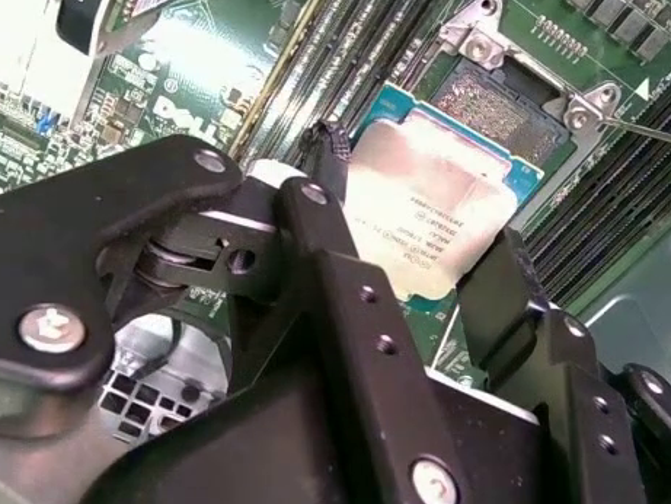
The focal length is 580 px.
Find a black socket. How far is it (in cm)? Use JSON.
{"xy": [510, 95], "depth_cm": 21.2}
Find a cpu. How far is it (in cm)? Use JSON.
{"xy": [438, 203], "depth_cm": 14.7}
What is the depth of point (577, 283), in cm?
25.6
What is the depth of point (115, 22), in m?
0.140
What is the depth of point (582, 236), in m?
0.244
